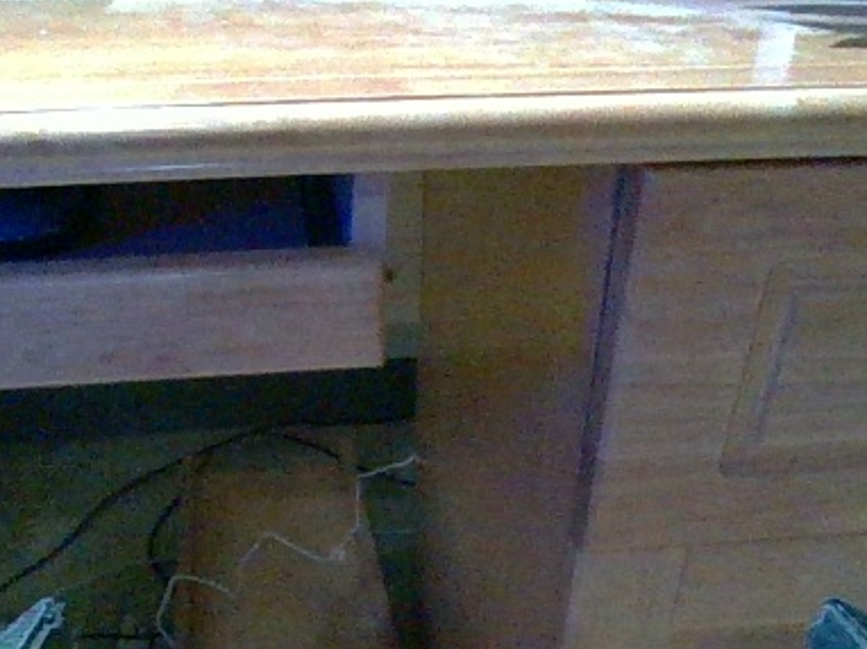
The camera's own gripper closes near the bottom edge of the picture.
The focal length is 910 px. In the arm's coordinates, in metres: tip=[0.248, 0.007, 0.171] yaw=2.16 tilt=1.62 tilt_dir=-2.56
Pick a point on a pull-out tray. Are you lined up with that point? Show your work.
Pull-out tray: pixel (5, 321)
Where the gripper would land, going straight down: (430, 635)
Gap right in the image ≈ -0.142 m
Gap up in the image ≈ 0.241 m
Image right, in the arm's axes = (cos(yaw), sin(yaw)) = (cos(2.16), sin(2.16)) = (-0.556, 0.831)
Image up, in the arm's axes = (-sin(yaw), cos(yaw)) = (-0.831, -0.556)
Move = gap right · image right + gap up · image up = -0.142 · (-0.556, 0.831) + 0.241 · (-0.831, -0.556) = (-0.121, -0.252) m
New position = tip + move = (0.248, 0.007) + (-0.121, -0.252) = (0.127, -0.245) m
Length of the move = √((-0.121)² + (-0.252)²) = 0.280 m
Lined up (within 0.02 m)? 0.280 ≥ 0.02, so no
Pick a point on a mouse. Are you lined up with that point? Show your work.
Mouse: pixel (19, 218)
Where the gripper would land, going straight down: (430, 635)
Gap right in the image ≈ -0.138 m
Gap up in the image ≈ 0.262 m
Image right, in the arm's axes = (cos(yaw), sin(yaw)) = (cos(2.16), sin(2.16)) = (-0.556, 0.831)
Image up, in the arm's axes = (-sin(yaw), cos(yaw)) = (-0.831, -0.556)
Move = gap right · image right + gap up · image up = -0.138 · (-0.556, 0.831) + 0.262 · (-0.831, -0.556) = (-0.141, -0.260) m
New position = tip + move = (0.248, 0.007) + (-0.141, -0.260) = (0.107, -0.253) m
Length of the move = √((-0.141)² + (-0.260)²) = 0.296 m
Lined up (within 0.02 m)? 0.296 ≥ 0.02, so no
